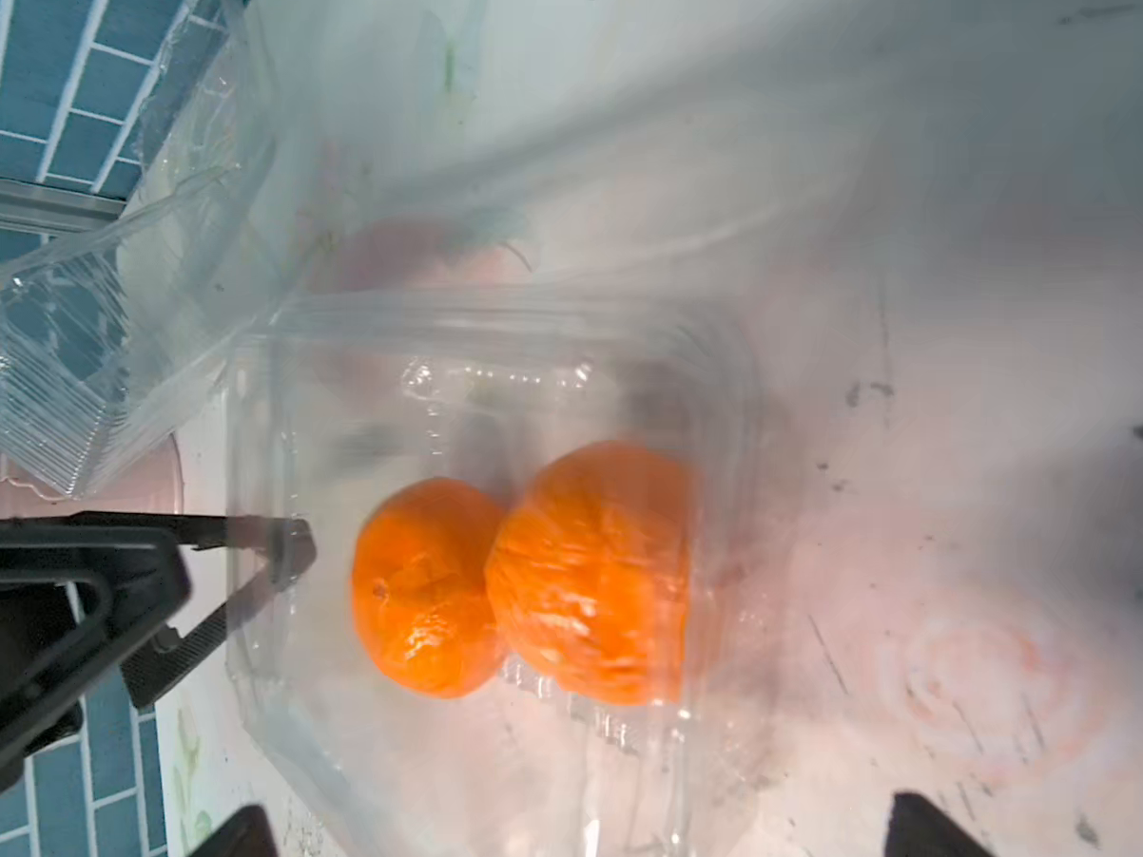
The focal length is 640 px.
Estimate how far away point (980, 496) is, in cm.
12.4
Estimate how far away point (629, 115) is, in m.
0.18
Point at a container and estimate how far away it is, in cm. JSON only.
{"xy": [527, 809], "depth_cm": 22.3}
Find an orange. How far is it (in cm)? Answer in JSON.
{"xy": [590, 552], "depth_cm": 14.4}
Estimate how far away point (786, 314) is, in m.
0.15
